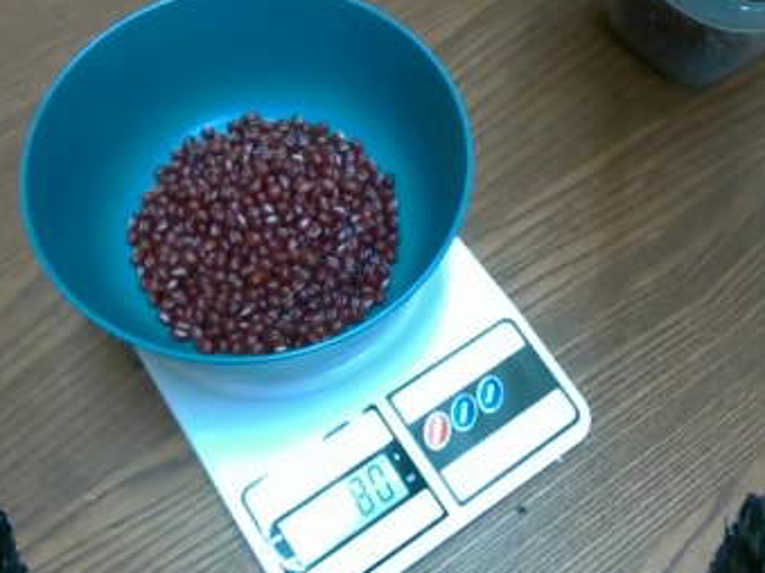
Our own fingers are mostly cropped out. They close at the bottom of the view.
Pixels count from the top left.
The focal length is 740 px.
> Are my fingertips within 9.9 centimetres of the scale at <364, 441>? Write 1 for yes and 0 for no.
0
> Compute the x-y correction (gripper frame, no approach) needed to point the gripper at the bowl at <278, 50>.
45 millimetres left; 25 millimetres up.
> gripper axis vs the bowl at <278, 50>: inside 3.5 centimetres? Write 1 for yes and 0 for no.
0
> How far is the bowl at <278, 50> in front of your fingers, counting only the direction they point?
272 millimetres.
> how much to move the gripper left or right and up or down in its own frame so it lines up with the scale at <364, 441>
6 millimetres left; 121 millimetres down.
